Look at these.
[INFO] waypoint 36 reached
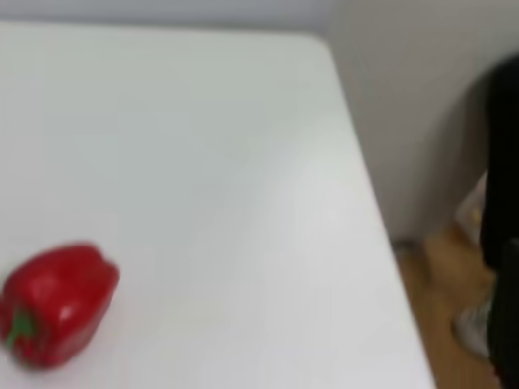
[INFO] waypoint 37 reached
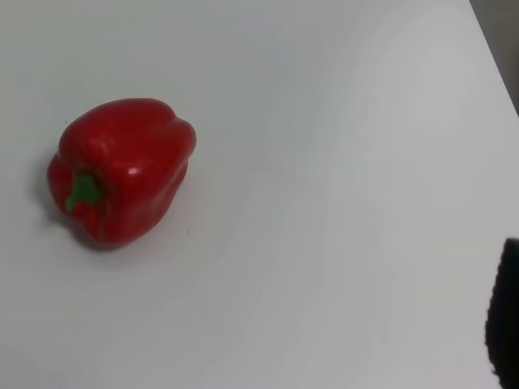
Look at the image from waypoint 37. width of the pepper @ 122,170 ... 90 millimeters
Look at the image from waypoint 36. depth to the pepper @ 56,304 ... 488 millimeters
